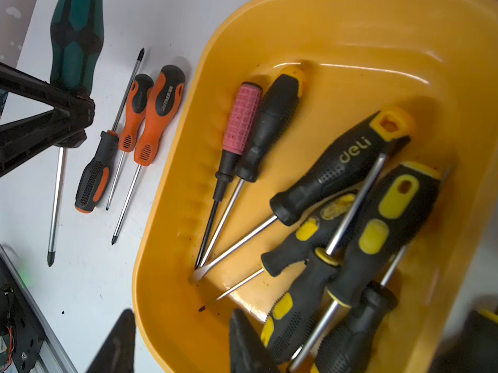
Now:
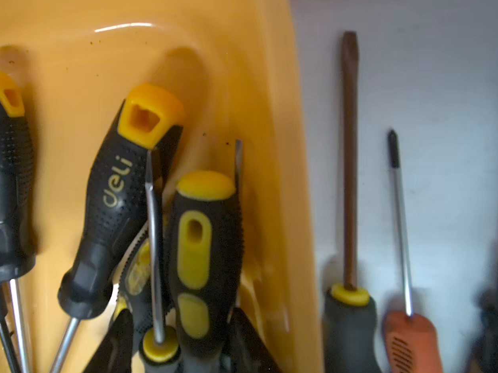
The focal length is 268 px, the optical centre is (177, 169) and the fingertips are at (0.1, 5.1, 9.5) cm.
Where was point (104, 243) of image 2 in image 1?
[321, 183]
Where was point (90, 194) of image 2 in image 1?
[329, 151]
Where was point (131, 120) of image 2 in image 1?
[381, 122]
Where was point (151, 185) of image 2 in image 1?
[383, 158]
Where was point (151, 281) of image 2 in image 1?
[345, 215]
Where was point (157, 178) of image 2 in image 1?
[387, 156]
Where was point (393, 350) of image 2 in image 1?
out of view
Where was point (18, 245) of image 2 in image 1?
[257, 165]
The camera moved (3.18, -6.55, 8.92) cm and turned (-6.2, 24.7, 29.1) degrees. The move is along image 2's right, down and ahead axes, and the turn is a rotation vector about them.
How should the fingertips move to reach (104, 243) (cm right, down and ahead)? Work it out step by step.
In image 1: (321, 183)
Lens distortion: small
Without the rotation = (321, 183) rotated by (6.2, -24.7, -29.1) degrees = (182, 118)
Shift in y = 118 - 243 = -125 px
Pixels from centre = 118 - 169 = -51 px
Depth = (focal length · move down - pixels from centre · move ahead) / shift = (268 · (-6.55) - (-51) · 8.92) / (-125) = (-1755.4 - (-454.92)) / (-125) = -1300.48 / (-125) = 10.4 cm
Right of the camera ≈ -2.8 cm
Down from the camera ≈ 2.7 cm
Offset = (right, down, depth) - fingertips = (-2.8, 2.7, 10.4) - (0.1, 5.1, 9.5) = (-2.9, -2.4, 0.9) cm
Between the fingers? no
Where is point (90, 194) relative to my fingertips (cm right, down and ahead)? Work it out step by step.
In image 1: (329, 151)
Lens distortion: small
Without the rotation = (329, 151) rotated by (6.2, -24.7, -29.1) degrees = (175, 88)
Shift in y = 88 - 194 = -106 px
Pixels from centre = 88 - 169 = -81 px
Depth = (focal length · move down - pixels from centre · move ahead) / shift = (268 · (-6.55) - (-81) · 8.92) / (-106) = (-1755.4 - (-722.52)) / (-106) = -1032.88 / (-106) = 9.7 cm
Right of the camera = (x - centre x) · depth / focal length = (90 - 177) · 9.7 / 268 = -3.1 cm
Down from the camera = (y - centre y) · depth / focal length = (194 - 169) · 9.7 / 268 = 0.9 cm
Offset = (right, down, depth) - fingertips = (-3.1, 0.9, 9.7) - (0.1, 5.1, 9.5) = (-3.2, -4.2, 0.2) cm
Between the fingers? no
